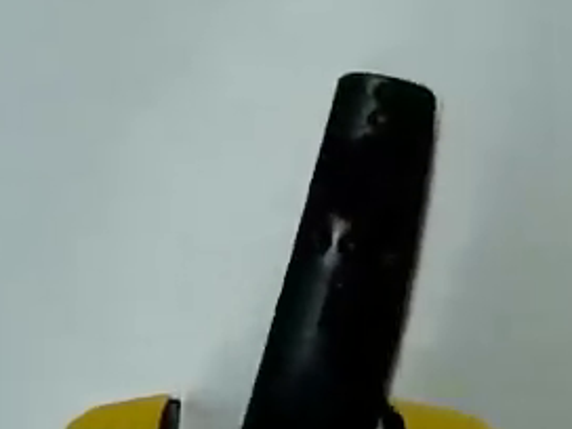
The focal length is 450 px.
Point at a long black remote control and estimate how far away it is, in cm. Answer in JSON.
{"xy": [318, 398], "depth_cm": 12.1}
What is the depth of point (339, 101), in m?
0.16
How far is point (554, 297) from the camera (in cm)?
13.6
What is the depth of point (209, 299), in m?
0.15
